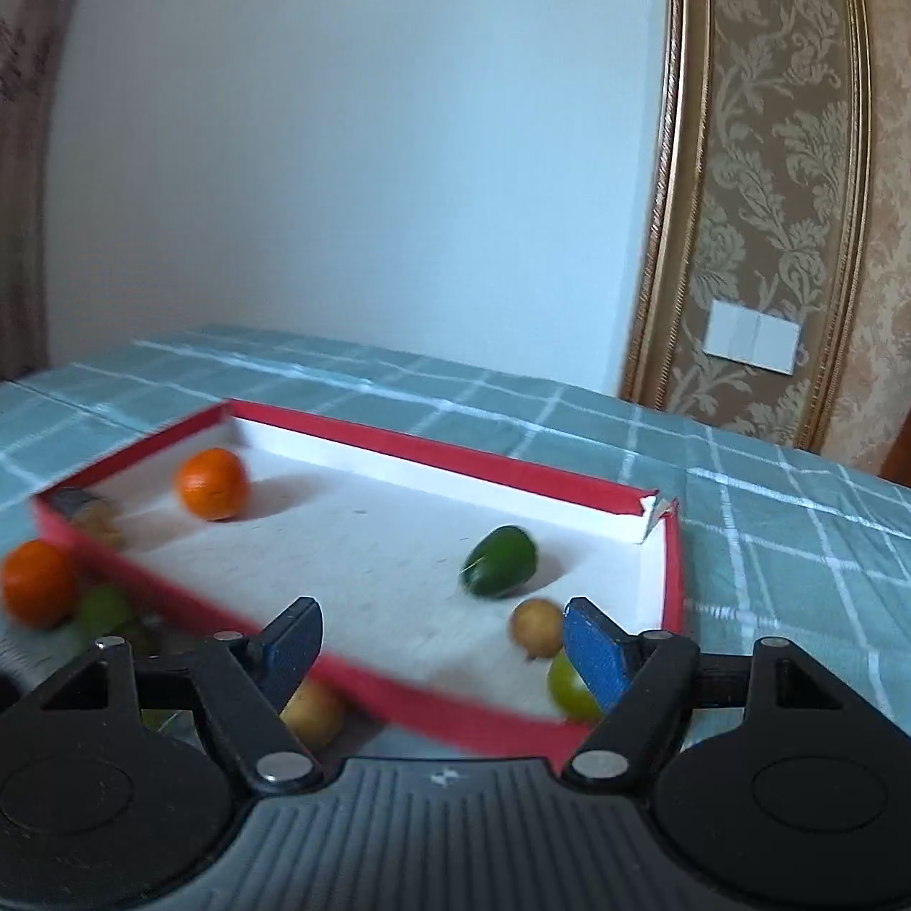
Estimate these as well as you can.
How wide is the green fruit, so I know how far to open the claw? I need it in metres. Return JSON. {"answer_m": 0.041}
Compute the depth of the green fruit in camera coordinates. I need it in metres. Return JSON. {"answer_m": 0.254}
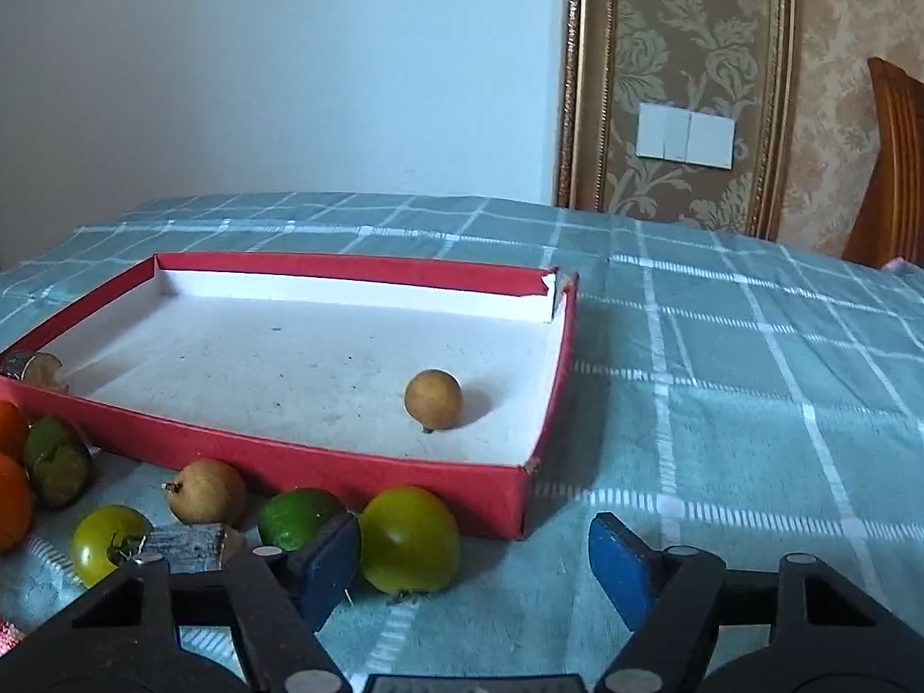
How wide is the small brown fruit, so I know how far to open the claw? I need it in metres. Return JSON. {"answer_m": 0.027}
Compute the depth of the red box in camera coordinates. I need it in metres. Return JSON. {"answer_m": 0.179}
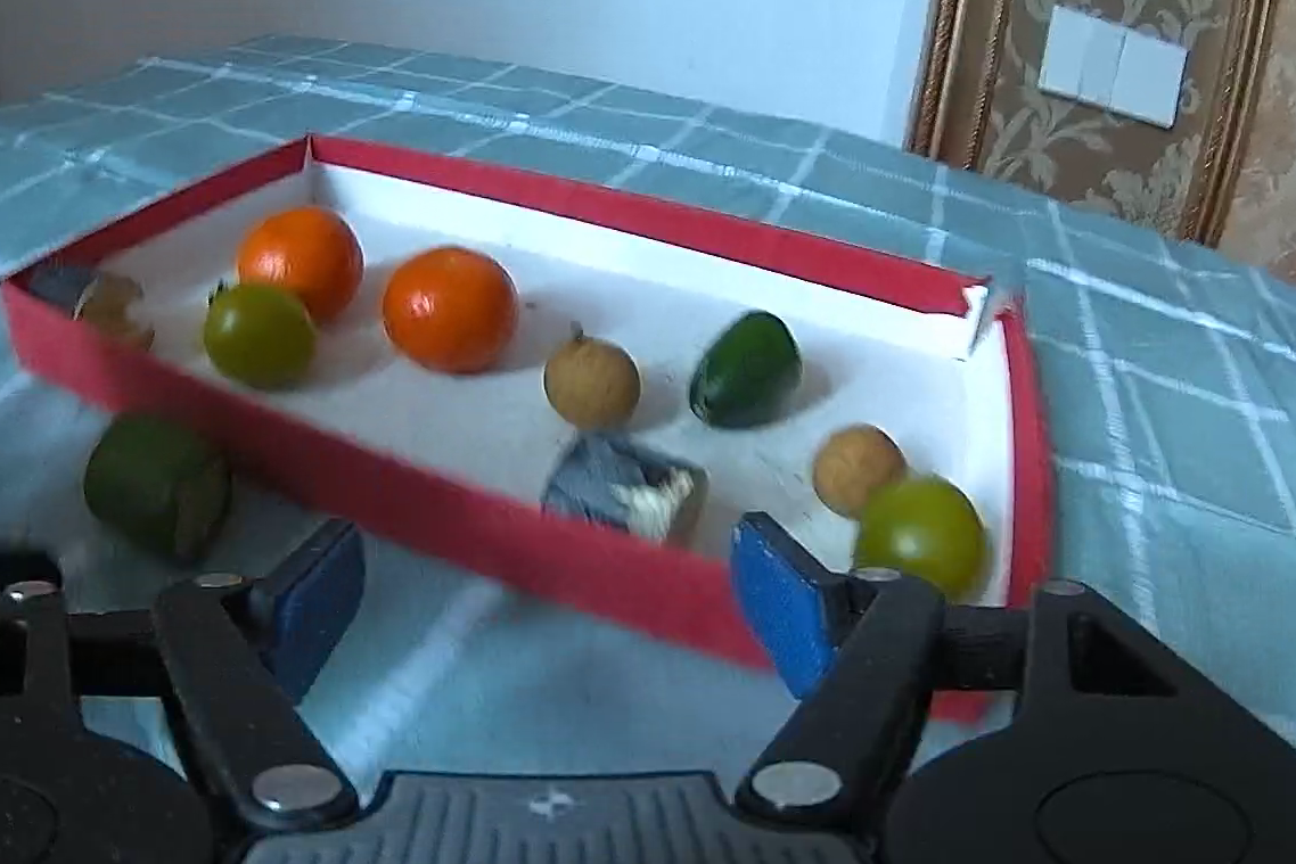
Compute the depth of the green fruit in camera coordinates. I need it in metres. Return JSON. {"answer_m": 0.252}
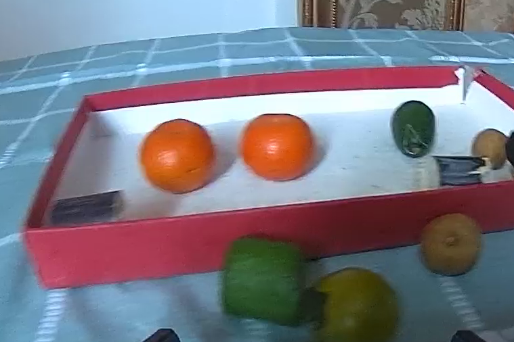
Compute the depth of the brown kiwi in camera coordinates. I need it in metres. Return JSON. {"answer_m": 0.214}
